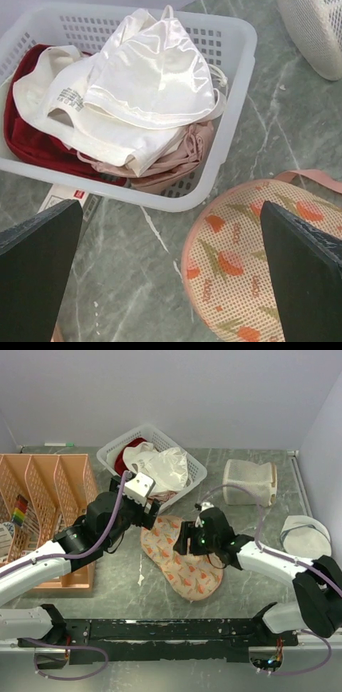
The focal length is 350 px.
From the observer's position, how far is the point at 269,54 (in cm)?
52.4

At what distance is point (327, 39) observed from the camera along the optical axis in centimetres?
38.0

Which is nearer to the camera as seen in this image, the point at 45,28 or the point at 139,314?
the point at 139,314

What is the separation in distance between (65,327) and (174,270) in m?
0.137

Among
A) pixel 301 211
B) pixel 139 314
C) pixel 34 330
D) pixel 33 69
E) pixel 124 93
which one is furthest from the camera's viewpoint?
pixel 33 69

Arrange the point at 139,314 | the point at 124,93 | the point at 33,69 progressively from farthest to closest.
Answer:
the point at 33,69 > the point at 124,93 > the point at 139,314

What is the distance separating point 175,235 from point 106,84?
0.655 ft

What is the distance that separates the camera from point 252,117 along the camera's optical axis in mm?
476

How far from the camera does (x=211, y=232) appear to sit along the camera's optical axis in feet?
1.181

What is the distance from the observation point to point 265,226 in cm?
14.1

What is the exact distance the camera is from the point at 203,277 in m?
0.340

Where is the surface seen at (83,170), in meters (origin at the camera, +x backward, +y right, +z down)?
(-0.426, -0.107, -0.001)

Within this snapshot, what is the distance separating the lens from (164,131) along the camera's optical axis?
41.6 cm

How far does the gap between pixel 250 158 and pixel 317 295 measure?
0.370 metres

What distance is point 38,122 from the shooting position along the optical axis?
0.437m

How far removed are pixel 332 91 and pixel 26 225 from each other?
1.546 feet

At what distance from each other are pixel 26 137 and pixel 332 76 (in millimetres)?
412

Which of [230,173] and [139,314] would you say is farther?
[230,173]

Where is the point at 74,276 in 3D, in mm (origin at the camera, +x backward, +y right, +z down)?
(-419, -116, 127)

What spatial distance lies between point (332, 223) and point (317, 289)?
292mm

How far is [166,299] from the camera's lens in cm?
38.6

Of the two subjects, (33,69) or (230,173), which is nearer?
(230,173)

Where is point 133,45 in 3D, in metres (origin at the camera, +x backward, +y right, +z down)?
(-0.426, -0.046, -0.155)
